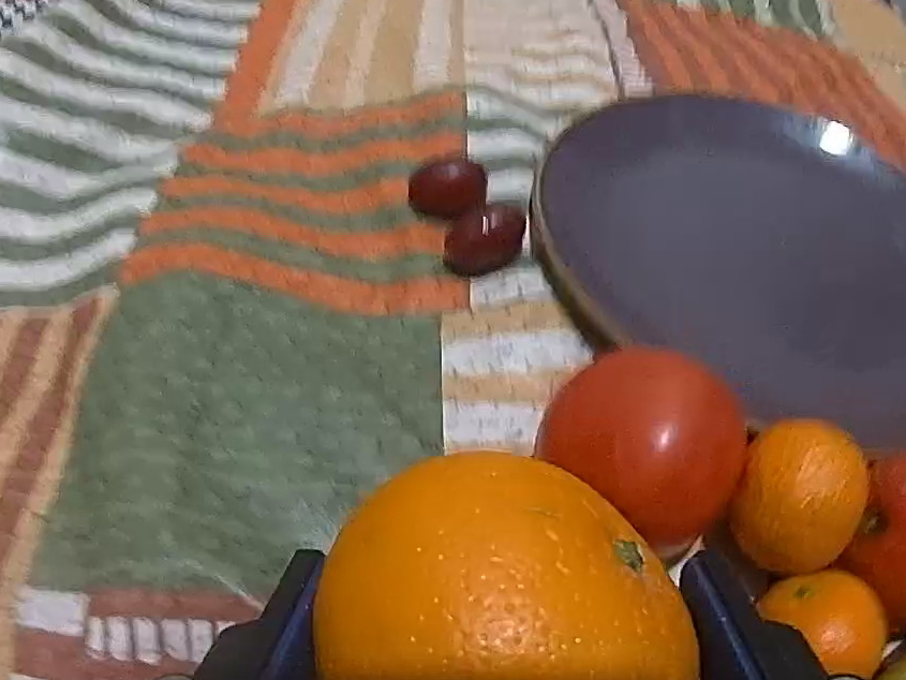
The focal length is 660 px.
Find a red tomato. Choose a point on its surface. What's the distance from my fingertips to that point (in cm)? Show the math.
Where the fingertips would meet: at (512, 564), depth: about 13.1 cm
Red tomato: at (645, 424), depth: about 13.4 cm
Ahead = object depth - fingertip depth = 13.4 - 13.1 = 0.3 cm
Right of the fingertips: about 2.7 cm
Down from the fingertips: about -2.8 cm
Total distance = sqrt(ahead^2 + right^2 + down^2) = sqrt(0.3^2 + 2.7^2 + (-2.8)^2) = 3.9 cm
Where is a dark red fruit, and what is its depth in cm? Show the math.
Pixel: (485, 240)
Opposite edges: (444, 253), (526, 225)
Size in pixels = sqrt((526 - 444)^2 + (253 - 225)^2) = 87 px
Physical size: about 2.8 cm
Depth = focal length * physical size / size in pixels = 660 * 2.8 / 87 = 21.2 cm
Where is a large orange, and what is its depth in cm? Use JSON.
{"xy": [502, 637], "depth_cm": 7.8}
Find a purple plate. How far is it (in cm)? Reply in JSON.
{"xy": [753, 240], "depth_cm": 23.6}
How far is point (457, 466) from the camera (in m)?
0.10
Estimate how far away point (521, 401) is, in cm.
18.0
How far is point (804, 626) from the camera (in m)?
0.13
